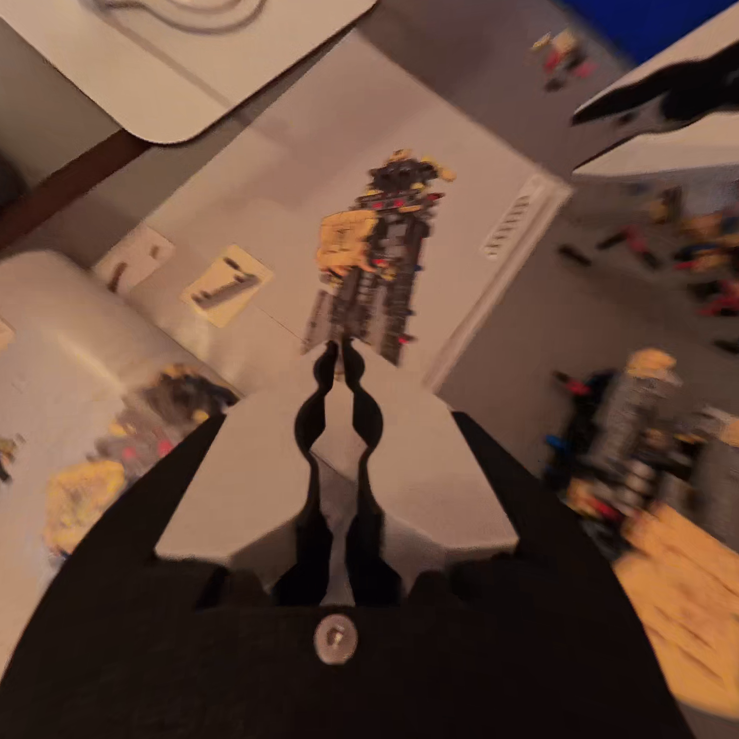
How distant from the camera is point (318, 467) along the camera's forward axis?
0.191 meters

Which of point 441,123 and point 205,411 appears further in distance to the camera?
point 441,123

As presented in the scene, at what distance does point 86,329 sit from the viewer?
0.520ft

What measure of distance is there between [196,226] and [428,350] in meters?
0.154

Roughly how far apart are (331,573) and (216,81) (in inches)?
12.01

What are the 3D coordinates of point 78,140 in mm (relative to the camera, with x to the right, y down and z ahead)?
(-174, -136, 215)

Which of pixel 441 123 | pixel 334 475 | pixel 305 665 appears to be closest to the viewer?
pixel 305 665

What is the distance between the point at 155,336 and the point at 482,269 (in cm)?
19.6

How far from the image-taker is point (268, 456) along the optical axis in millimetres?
81

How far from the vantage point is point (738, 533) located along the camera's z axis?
24.0cm

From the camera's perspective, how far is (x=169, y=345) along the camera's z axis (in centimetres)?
17.6

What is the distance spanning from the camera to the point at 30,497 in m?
0.155

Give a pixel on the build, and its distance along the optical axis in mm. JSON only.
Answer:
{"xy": [642, 462], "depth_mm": 202}

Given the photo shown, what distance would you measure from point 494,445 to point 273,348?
149 mm

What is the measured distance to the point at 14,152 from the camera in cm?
20.6

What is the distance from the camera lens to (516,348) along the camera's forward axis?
241 millimetres

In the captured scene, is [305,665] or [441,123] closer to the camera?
[305,665]

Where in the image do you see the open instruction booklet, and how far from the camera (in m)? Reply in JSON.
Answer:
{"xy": [381, 162], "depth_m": 0.252}

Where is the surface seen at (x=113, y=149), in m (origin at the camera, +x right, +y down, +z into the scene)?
(-0.155, -0.132, 0.219)
